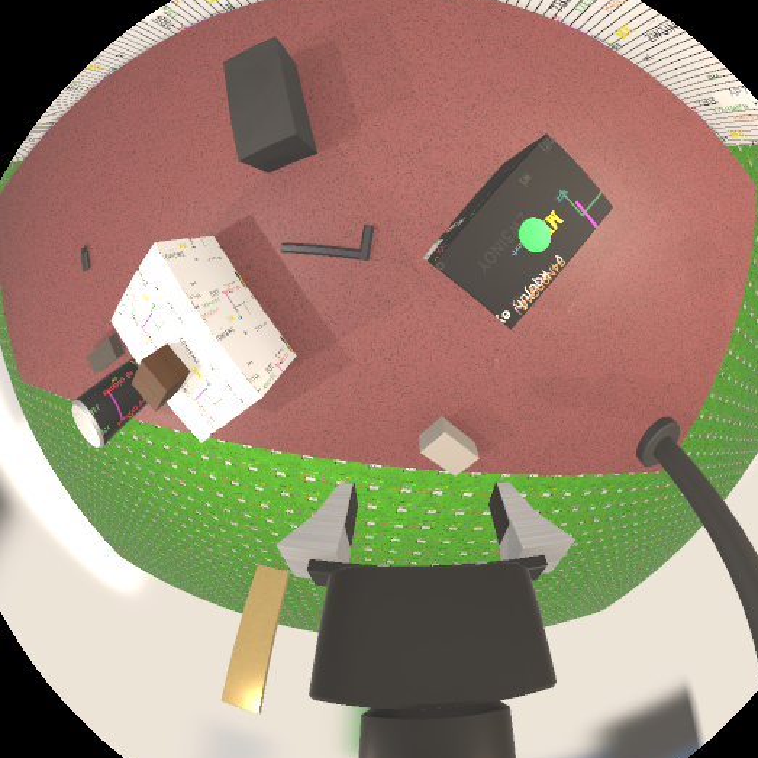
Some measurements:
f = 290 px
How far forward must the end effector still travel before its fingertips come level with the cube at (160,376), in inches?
1.9 inches
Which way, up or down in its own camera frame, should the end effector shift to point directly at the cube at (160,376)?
Up
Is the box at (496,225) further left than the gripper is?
No
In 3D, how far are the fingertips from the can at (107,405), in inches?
13.8 inches
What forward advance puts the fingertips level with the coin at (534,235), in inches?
2.8 inches
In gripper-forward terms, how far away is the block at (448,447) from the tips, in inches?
5.5 inches
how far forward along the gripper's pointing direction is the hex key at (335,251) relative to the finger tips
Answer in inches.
6.0 inches
